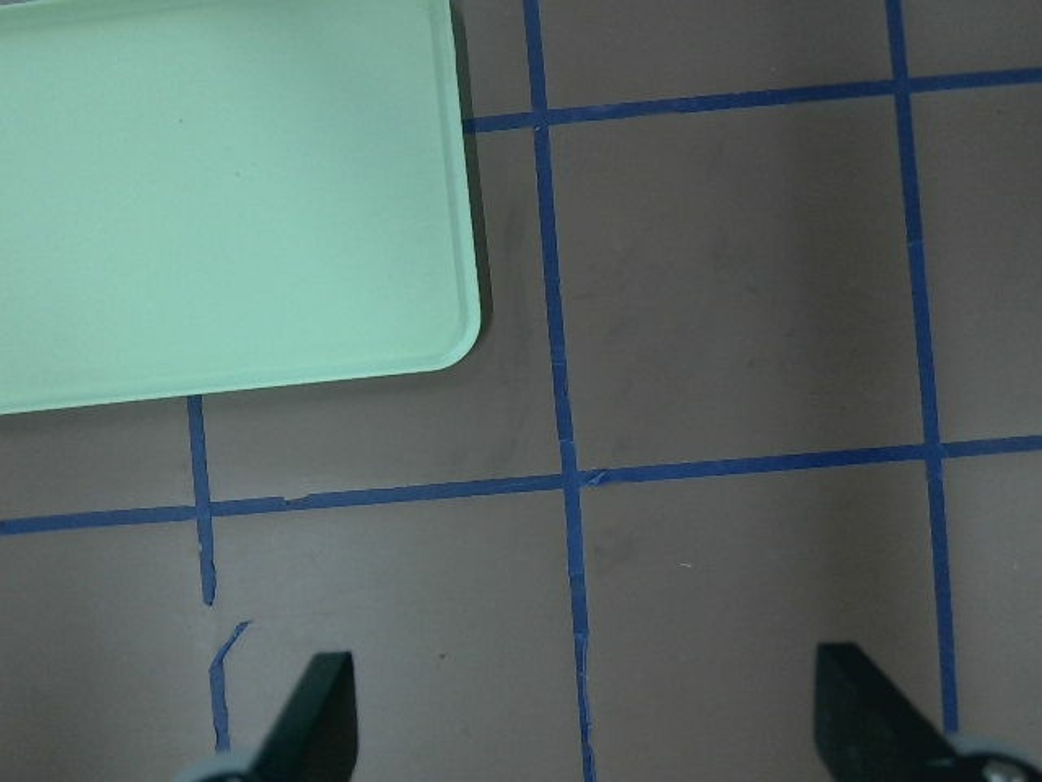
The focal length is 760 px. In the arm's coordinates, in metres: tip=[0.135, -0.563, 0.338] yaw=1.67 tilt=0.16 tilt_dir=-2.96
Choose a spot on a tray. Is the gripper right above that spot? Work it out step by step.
Tray: pixel (236, 207)
Spot straight below the gripper: (555, 510)
Error right in the image ≈ -0.203 m
Error up in the image ≈ 0.202 m
Image right, in the arm's axes = (cos(yaw), sin(yaw)) = (cos(1.67), sin(1.67)) = (-0.099, 0.995)
Image up, in the arm's axes = (-sin(yaw), cos(yaw)) = (-0.995, -0.099)
Move = error right × image right + error up × image up = -0.203 × (-0.099, 0.995) + 0.202 × (-0.995, -0.099) = (-0.181, -0.222) m
Target = tip + move = (0.135, -0.563) + (-0.181, -0.222) = (-0.046, -0.785) m
Length of the move = √((-0.181)² + (-0.222)²) = 0.286 m
Lined up (within 0.02 m)? 0.286 ≥ 0.02, so no
